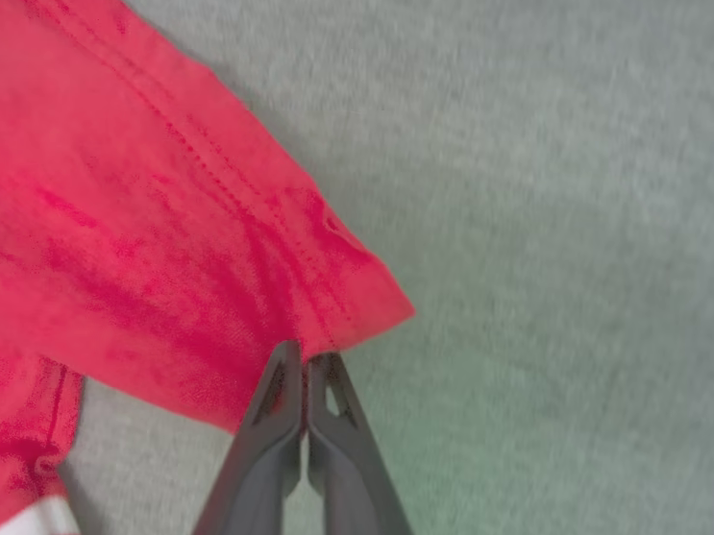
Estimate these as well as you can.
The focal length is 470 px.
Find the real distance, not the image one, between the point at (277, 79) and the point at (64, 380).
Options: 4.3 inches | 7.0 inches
4.3 inches
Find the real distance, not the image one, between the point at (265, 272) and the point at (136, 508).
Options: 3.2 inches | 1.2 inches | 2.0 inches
3.2 inches
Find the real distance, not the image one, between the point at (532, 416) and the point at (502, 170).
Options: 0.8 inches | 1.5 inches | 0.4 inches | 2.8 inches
2.8 inches
